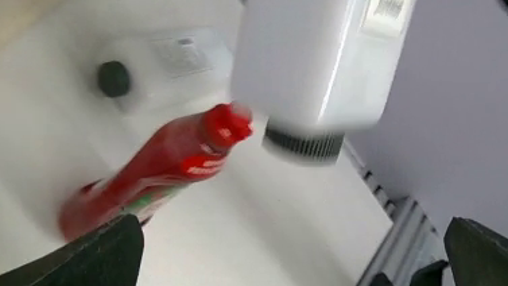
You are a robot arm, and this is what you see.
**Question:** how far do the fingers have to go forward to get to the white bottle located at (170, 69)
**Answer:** 0.352 m

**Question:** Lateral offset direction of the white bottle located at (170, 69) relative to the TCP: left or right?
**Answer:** left

